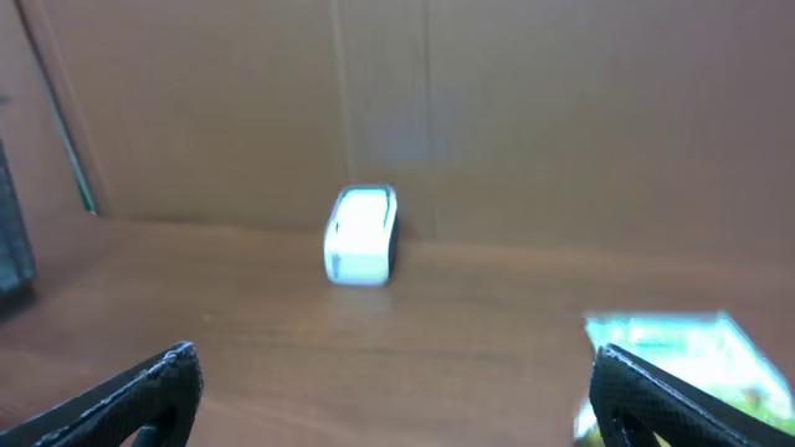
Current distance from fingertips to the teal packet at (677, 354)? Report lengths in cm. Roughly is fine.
36 cm
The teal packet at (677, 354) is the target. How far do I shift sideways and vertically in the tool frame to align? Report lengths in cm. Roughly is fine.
24 cm to the right and 17 cm down
